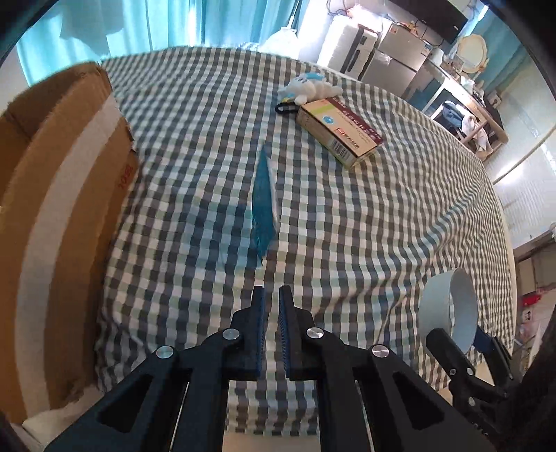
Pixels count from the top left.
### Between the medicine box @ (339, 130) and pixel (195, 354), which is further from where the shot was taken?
The medicine box @ (339, 130)

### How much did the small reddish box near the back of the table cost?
I can't tell its price from the photo.

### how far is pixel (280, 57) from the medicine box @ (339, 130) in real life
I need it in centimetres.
19.4 centimetres

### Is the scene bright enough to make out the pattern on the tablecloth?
Yes, the light is good enough to see the pattern on the cloth clearly.

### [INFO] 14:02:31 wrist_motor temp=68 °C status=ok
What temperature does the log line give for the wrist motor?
68 °C

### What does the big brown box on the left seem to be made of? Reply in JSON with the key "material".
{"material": "cardboard"}

